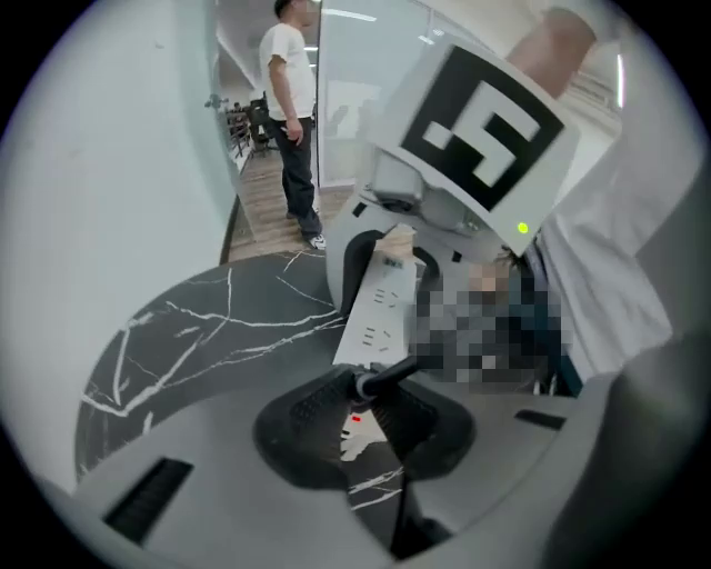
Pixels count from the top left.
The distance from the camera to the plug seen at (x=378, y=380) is 6.7 centimeters.
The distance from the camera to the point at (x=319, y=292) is 18.9 centimeters.
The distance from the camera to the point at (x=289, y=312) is 17.0 centimeters.
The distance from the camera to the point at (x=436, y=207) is 9.2 centimeters.
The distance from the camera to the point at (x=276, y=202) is 161.6 centimeters.
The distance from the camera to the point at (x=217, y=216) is 105.9 centimeters.
